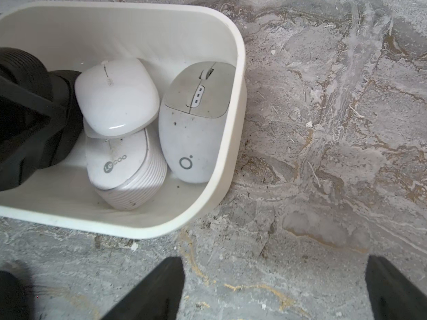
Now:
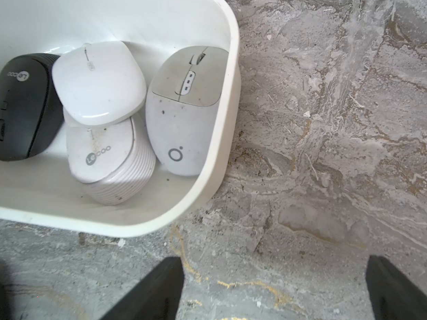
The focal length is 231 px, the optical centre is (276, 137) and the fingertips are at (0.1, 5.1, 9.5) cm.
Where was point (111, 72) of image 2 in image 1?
[127, 88]
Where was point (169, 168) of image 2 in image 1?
[180, 176]
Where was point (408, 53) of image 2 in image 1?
[406, 65]
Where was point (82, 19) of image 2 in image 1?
[101, 39]
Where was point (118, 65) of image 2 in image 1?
[134, 80]
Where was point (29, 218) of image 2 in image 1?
[50, 221]
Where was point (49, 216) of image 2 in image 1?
[68, 219]
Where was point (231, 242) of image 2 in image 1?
[238, 246]
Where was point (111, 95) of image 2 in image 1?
[128, 109]
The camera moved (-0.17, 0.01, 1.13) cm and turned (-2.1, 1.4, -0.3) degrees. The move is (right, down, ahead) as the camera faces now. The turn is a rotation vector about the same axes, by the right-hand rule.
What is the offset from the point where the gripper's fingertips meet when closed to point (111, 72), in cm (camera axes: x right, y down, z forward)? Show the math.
In image 1: (127, 88)
Lens distortion: small
Corrected for the turn = (127, 88) rotated by (2.1, -1.4, 0.3) degrees = (118, 77)
Disparity in x = 118 - 111 = 7 px, too small to triangulate
Estimated depth ≈ 18.0 cm
Right of the camera ≈ -12.9 cm
Down from the camera ≈ -4.7 cm
Offset = (right, down, depth) - fingertips = (-12.9, -4.7, 18.0) - (0.1, 5.1, 9.5) = (-13.0, -9.8, 8.5) cm
Between the fingers? no
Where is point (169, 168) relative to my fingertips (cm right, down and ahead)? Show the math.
In image 1: (180, 176)
Lens distortion: small
Corrected for the turn = (180, 176) rotated by (2.1, -1.4, 0.3) degrees = (174, 167)
Disparity in x = 174 - 169 = 5 px, too small to triangulate
Estimated depth ≈ 18.6 cm
Right of the camera = (x - centre x) · depth / focal length = (169 - 276) · 18.6 / 231 = -8.6 cm
Down from the camera = (y - centre y) · depth / focal length = (168 - 137) · 18.6 / 231 = 2.5 cm
Offset = (right, down, depth) - fingertips = (-8.6, 2.5, 18.6) - (0.1, 5.1, 9.5) = (-8.7, -2.6, 9.1) cm
Between the fingers? no
